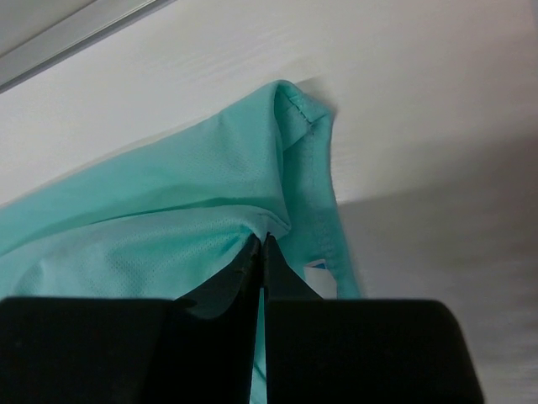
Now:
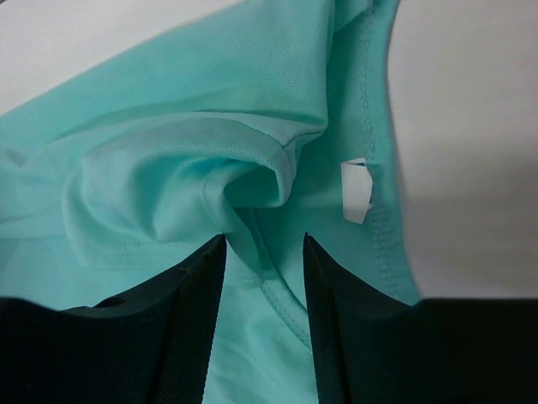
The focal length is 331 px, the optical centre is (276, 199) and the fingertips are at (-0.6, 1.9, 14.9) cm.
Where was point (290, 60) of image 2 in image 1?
[248, 177]
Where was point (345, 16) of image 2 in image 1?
[290, 139]
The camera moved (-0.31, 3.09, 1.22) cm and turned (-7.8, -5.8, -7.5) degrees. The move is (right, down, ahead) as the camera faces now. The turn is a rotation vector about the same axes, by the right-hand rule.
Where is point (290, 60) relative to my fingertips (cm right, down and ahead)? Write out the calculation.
Same point in image 1: (248, 177)
Lens distortion: small
Without the rotation = (248, 177) rotated by (7.8, 5.8, 7.5) degrees = (287, 130)
Disparity in y = 130 - 60 = 70 px
Pixels from centre = 130 - 199 = -69 px
Depth = (focal length × move down - pixels from centre × move ahead) / disparity = (331 × 3.09 - (-69) × 1.22) / 70 = (1022.79 - (-84.18)) / 70 = 1106.97 / 70 = 15.8 cm
Right of the camera = (x - centre x) × depth / focal length = (290 - 276) × 15.8 / 331 = 0.7 cm
Down from the camera = (y - centre y) × depth / focal length = (60 - 199) × 15.8 / 331 = -6.6 cm
Offset = (right, down, depth) - fingertips = (0.7, -6.6, 15.8) - (-0.6, 1.9, 14.9) = (1.3, -8.5, 0.9) cm
Between the fingers? no
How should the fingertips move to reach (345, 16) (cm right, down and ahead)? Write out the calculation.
Same point in image 1: (290, 139)
Lens distortion: small
Without the rotation = (290, 139) rotated by (7.8, 5.8, 7.5) degrees = (336, 95)
Disparity in y = 95 - 16 = 79 px
Pixels from centre = 95 - 199 = -104 px
Depth = (focal length × move down - pixels from centre × move ahead) / disparity = (331 × 3.09 - (-104) × 1.22) / 79 = (1022.79 - (-126.88)) / 79 = 1149.67 / 79 = 14.6 cm
Right of the camera = (x - centre x) × depth / focal length = (345 - 276) × 14.6 / 331 = 3.0 cm
Down from the camera = (y - centre y) × depth / focal length = (16 - 199) × 14.6 / 331 = -8.1 cm
Offset = (right, down, depth) - fingertips = (3.0, -8.1, 14.6) - (-0.6, 1.9, 14.9) = (3.6, -10.0, -0.3) cm
Between the fingers? no
